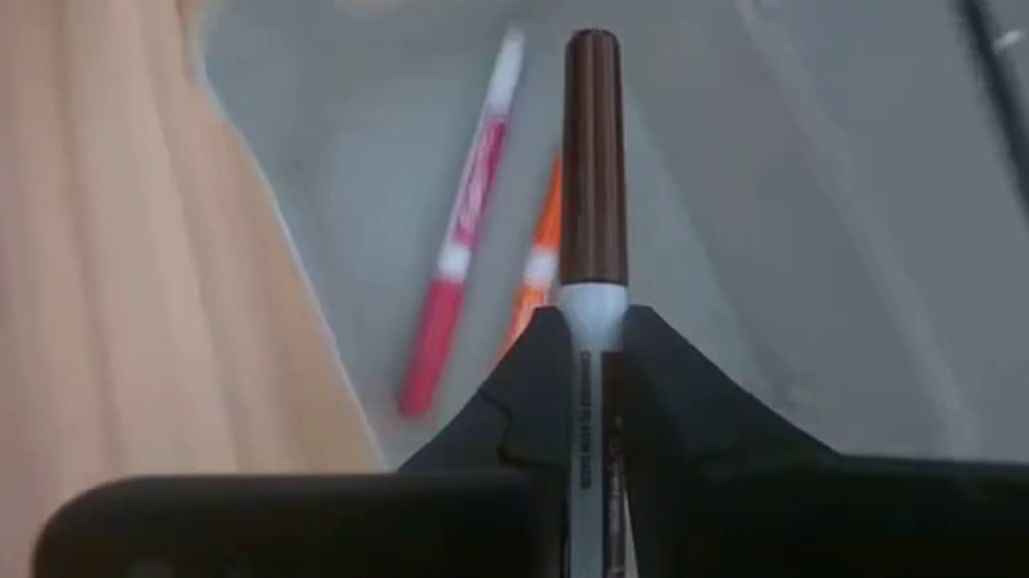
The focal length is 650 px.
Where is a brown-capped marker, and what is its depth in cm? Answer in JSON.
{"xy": [591, 164], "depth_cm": 11.1}
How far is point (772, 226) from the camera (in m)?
0.20
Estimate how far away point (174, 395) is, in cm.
21.1
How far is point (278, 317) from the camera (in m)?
0.22
